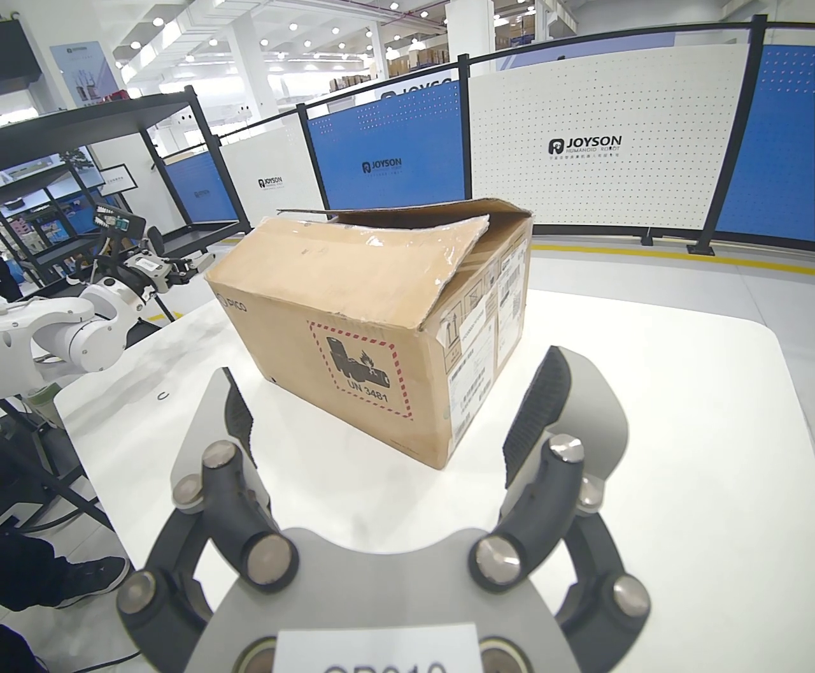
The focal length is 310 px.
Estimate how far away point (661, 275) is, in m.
1.680
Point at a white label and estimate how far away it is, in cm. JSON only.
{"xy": [471, 377], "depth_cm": 29.9}
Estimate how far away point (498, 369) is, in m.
0.374
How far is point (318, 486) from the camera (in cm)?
31.0
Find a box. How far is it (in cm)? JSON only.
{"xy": [389, 318], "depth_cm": 20.9}
